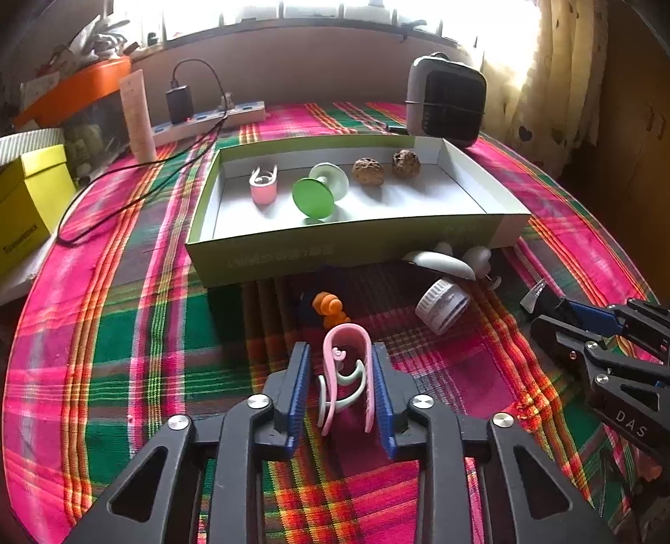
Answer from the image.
nearer the camera, the point at (376, 304) or the point at (116, 231) ... the point at (376, 304)
the pink clip at (346, 374) z distance from camera ... 119mm
the open box at (340, 244) z distance from camera ... 148mm
nearer the camera, the point at (152, 380) or the green spool at (318, 191) ... the point at (152, 380)
